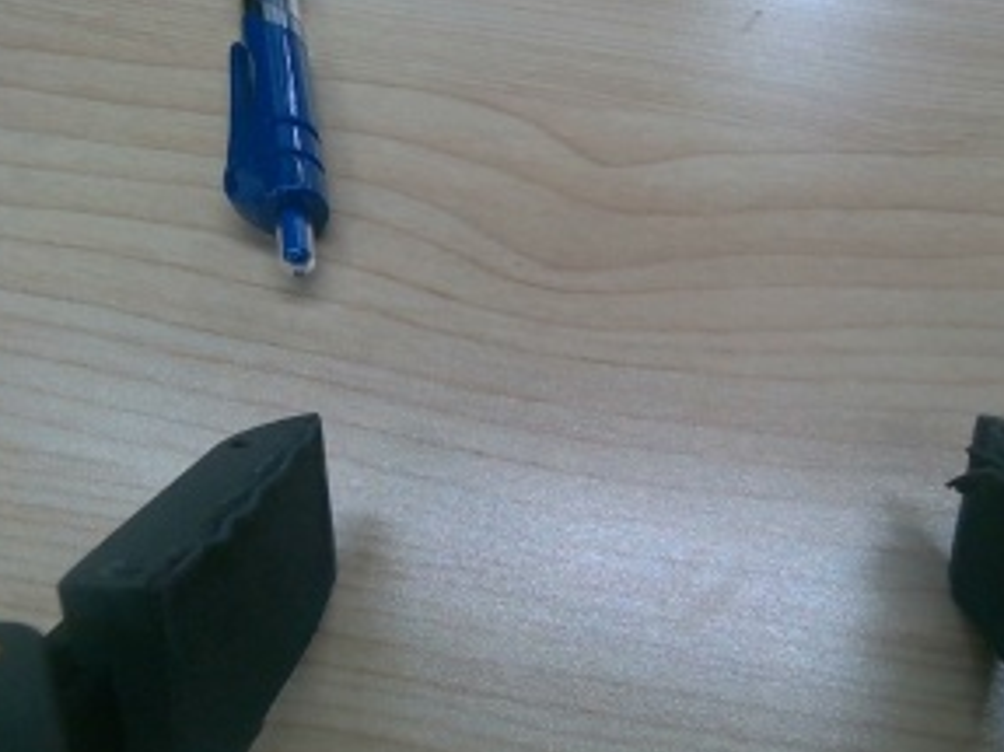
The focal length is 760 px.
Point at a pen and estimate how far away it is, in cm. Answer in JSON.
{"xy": [271, 127], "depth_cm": 12.8}
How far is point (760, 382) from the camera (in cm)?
11.6
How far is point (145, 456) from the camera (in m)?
0.11
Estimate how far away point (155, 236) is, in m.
0.13
